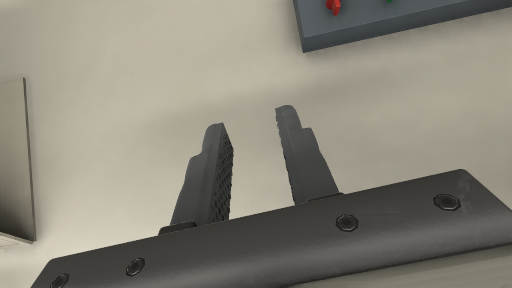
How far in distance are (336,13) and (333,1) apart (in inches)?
0.40

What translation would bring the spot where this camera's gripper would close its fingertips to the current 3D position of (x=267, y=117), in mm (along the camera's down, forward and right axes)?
(-19, 117, 13)

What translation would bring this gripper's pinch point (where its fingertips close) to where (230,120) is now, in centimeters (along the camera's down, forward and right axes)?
(-1.6, 12.2, -2.5)

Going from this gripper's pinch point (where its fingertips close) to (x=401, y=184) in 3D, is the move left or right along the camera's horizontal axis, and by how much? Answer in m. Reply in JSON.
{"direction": "right", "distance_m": 0.036}

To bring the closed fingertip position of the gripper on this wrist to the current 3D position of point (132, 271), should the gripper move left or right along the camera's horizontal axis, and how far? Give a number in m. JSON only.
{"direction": "left", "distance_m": 0.027}

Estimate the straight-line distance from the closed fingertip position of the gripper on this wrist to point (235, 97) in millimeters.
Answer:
131

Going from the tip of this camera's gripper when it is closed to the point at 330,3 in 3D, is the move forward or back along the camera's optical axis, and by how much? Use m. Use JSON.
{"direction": "forward", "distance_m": 0.074}

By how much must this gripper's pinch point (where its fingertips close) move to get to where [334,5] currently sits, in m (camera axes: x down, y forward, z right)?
(-0.108, 0.069, 0.067)

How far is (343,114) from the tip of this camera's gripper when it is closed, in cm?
13.9

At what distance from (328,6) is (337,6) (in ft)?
0.051

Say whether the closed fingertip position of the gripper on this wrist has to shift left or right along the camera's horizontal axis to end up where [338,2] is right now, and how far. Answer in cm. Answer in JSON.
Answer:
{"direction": "right", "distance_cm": 6.9}

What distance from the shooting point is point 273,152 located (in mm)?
266

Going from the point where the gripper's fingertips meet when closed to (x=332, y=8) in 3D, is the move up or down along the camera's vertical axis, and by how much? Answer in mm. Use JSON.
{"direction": "up", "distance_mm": 110}

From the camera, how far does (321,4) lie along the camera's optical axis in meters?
0.236

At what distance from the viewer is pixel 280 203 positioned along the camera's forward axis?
0.261m

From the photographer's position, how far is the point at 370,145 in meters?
0.253

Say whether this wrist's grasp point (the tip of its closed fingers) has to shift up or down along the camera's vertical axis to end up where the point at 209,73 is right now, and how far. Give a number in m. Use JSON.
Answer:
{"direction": "up", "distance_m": 0.067}

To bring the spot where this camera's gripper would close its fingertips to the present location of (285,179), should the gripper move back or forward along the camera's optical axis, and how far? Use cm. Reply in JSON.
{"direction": "forward", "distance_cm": 11.0}

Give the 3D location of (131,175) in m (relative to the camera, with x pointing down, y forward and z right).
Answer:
(0.034, 0.286, -0.134)
